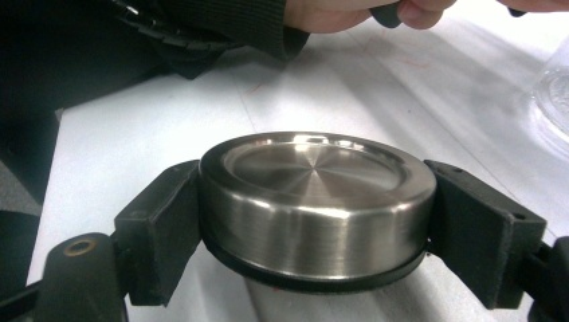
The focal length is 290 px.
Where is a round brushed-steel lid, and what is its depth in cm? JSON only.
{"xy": [314, 201], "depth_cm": 6.7}
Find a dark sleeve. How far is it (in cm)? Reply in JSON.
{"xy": [246, 20], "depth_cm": 14.7}
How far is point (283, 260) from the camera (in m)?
0.07
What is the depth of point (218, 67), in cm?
19.9
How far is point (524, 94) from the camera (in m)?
0.17
